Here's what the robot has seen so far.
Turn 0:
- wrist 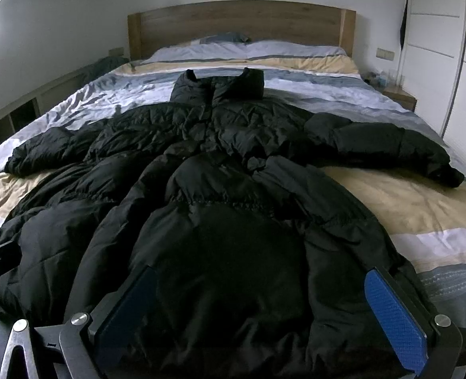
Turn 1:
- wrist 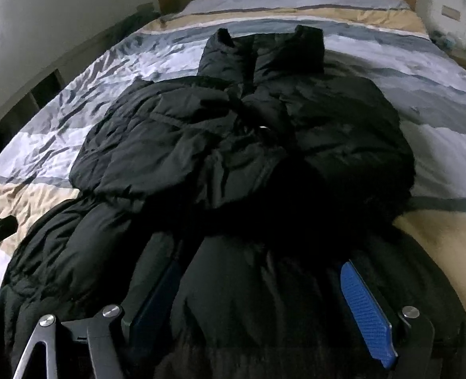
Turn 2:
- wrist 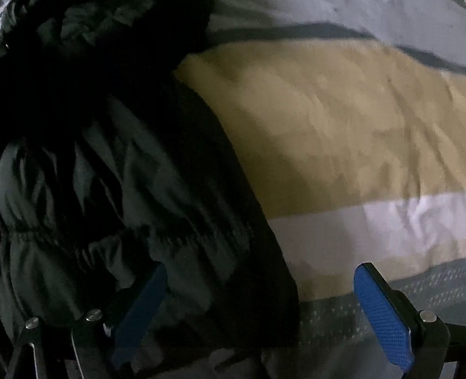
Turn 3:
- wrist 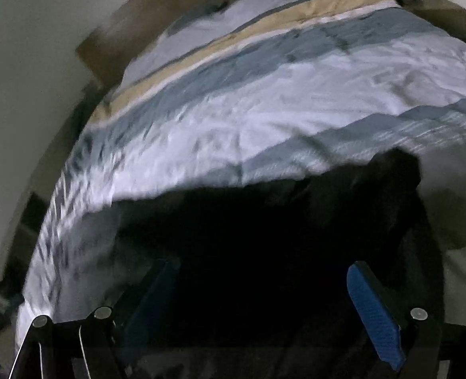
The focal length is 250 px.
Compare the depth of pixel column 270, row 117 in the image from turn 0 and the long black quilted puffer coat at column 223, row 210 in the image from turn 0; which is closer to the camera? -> the long black quilted puffer coat at column 223, row 210 in the image from turn 0
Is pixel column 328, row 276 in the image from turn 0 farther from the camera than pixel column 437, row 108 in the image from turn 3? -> no
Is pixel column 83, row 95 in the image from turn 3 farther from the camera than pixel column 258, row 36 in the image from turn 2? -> yes
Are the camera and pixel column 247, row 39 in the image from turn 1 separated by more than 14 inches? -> yes
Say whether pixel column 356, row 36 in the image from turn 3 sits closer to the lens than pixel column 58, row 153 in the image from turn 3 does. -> yes
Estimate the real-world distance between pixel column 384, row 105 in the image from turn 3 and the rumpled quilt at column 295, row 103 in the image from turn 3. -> 7.5 inches
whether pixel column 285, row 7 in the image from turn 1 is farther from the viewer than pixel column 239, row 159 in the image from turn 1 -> yes
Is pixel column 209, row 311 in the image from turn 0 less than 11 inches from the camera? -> yes
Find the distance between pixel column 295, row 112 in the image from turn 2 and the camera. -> 7.5 inches
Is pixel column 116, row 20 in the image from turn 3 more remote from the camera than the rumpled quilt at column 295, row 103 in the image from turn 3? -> yes
